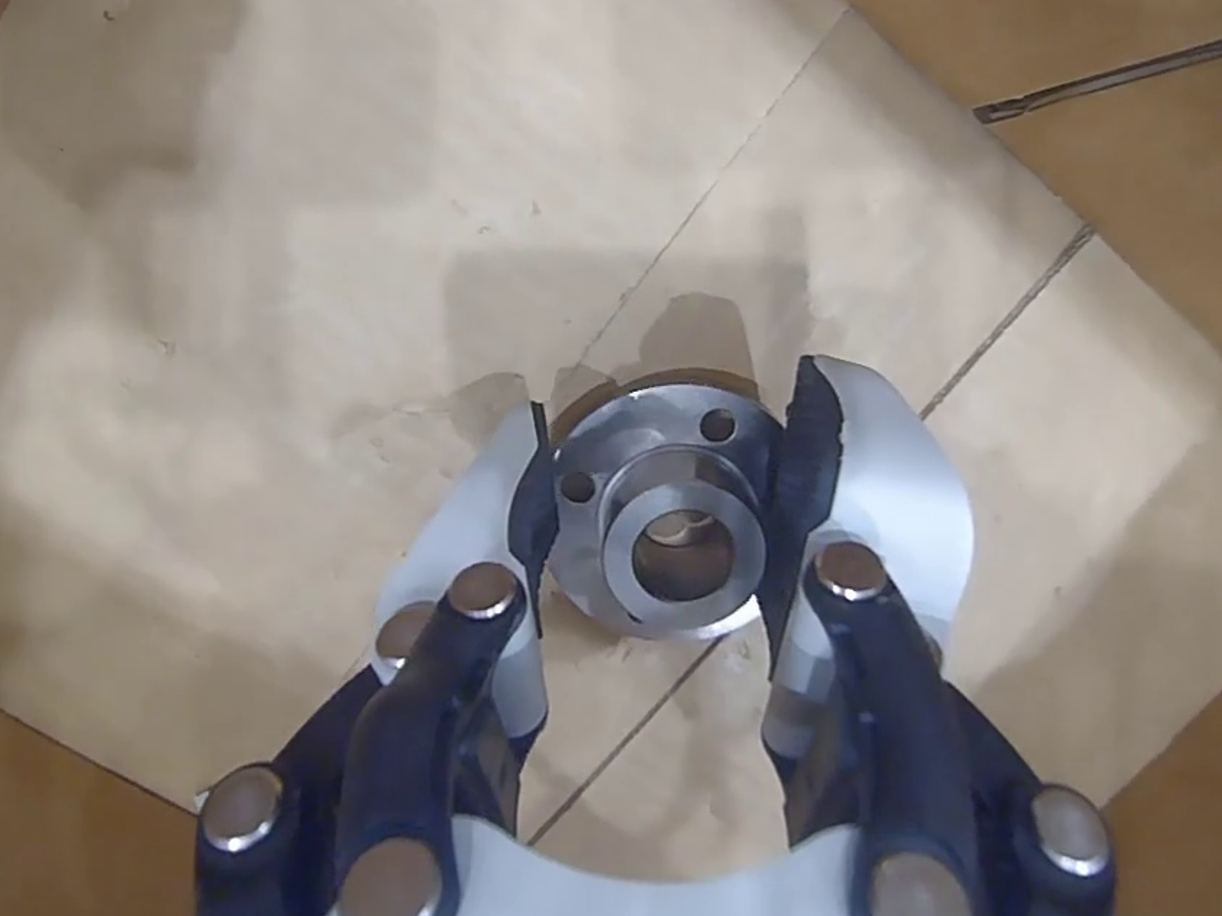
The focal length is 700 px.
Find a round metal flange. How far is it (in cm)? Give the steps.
Location: (661, 465)
Edges: (656, 636), (672, 374)
Span in pixels = sqrt((672 - 656)^2 + (636 - 374)^2) = 262 px
True span ≈ 4.8 cm
Depth = focal length * true span / span in pixels = 700 * 4.8 / 262 = 12.8 cm
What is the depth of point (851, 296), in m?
0.13
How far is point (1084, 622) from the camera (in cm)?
15.3
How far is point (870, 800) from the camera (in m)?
0.06
